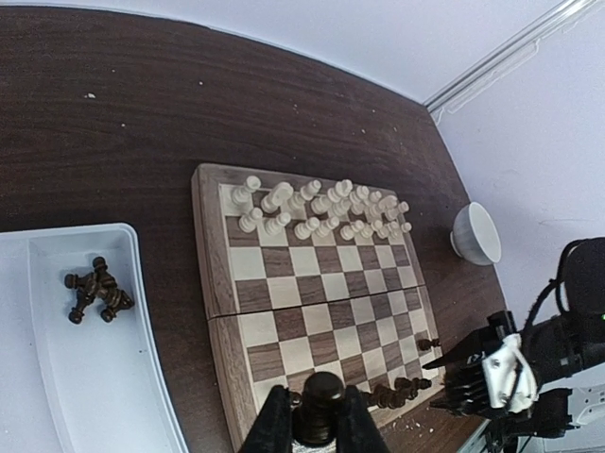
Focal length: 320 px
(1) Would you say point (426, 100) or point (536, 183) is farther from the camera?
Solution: point (426, 100)
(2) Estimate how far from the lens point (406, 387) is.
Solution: 30.4 centimeters
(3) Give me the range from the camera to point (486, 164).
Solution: 70.9 centimeters
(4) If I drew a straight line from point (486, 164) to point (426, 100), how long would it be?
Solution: 23.9 centimeters
